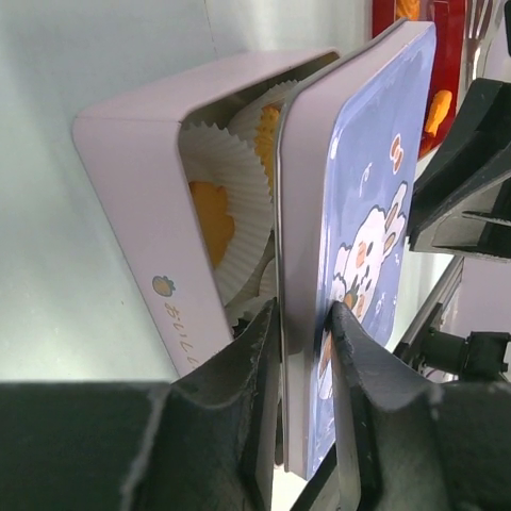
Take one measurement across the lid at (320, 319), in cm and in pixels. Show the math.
Real size ≈ 16.6 cm
Opposite edges: (297, 473), (362, 49)
Size in the image = √((362 - 297)² + (473 - 49)²) = 429 px
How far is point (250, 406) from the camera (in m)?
0.076
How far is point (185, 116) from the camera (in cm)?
12.1
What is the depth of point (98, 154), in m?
0.138
